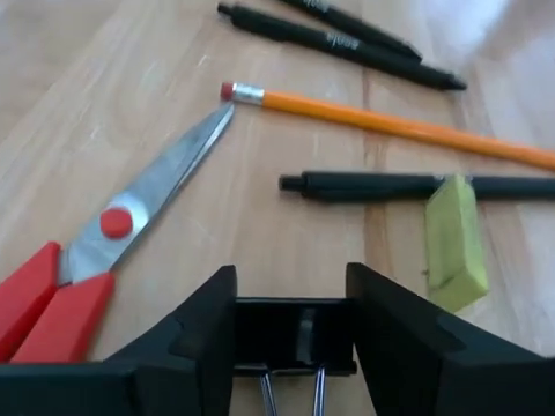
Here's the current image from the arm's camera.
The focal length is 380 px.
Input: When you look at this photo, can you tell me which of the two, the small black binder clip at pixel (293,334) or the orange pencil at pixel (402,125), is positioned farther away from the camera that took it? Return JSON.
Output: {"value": "orange pencil"}
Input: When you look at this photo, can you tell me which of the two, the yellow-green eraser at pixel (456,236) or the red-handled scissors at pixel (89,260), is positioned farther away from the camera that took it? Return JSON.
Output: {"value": "yellow-green eraser"}
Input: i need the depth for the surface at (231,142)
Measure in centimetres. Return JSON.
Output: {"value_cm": 15.7}
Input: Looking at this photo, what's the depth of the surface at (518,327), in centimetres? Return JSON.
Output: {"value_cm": 13.3}
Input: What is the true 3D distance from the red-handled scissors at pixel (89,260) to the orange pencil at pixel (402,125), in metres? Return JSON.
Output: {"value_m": 0.146}
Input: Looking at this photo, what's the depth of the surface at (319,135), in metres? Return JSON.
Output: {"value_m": 0.171}
